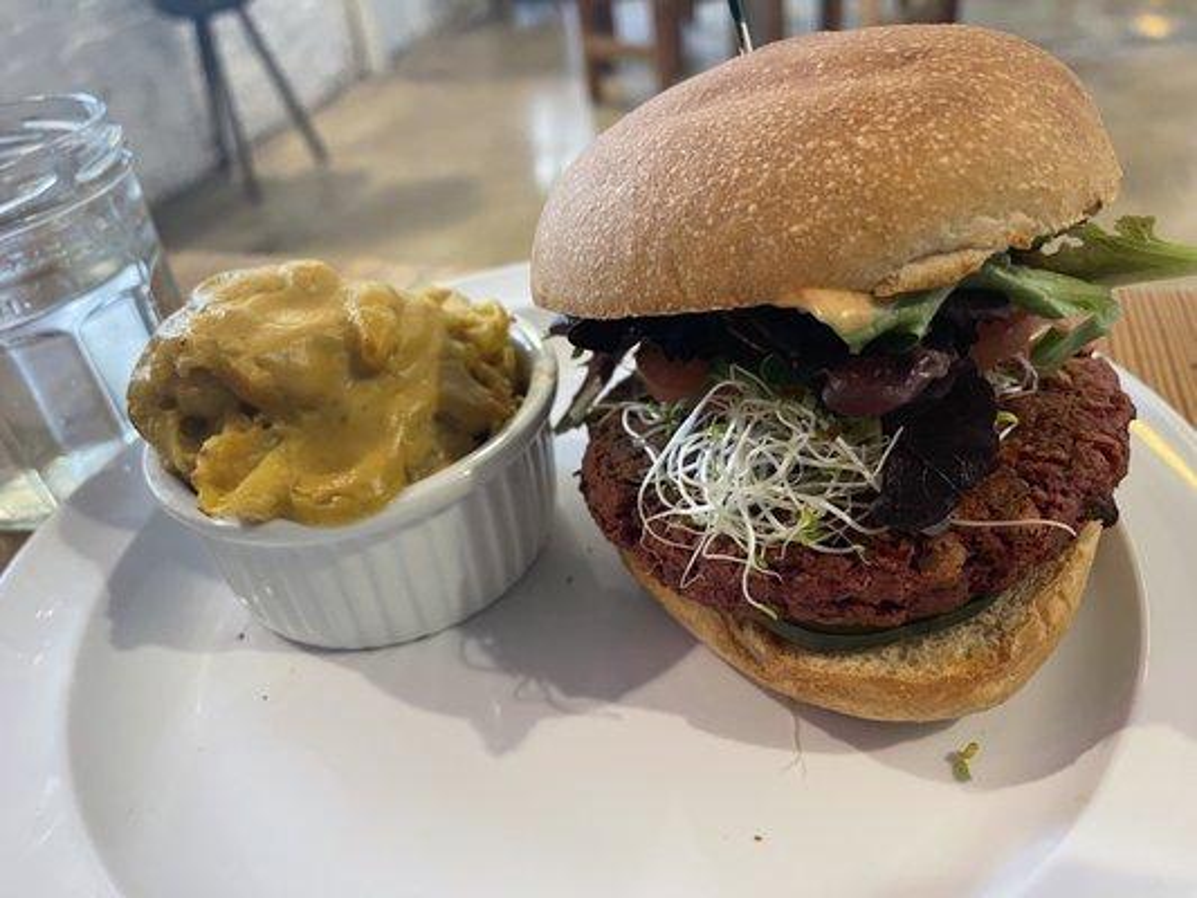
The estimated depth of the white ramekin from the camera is 0.349 metres.
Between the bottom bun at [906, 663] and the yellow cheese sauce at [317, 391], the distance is 0.130 metres.
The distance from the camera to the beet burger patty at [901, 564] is 0.309 metres.
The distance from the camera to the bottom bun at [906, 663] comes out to 0.318 metres.
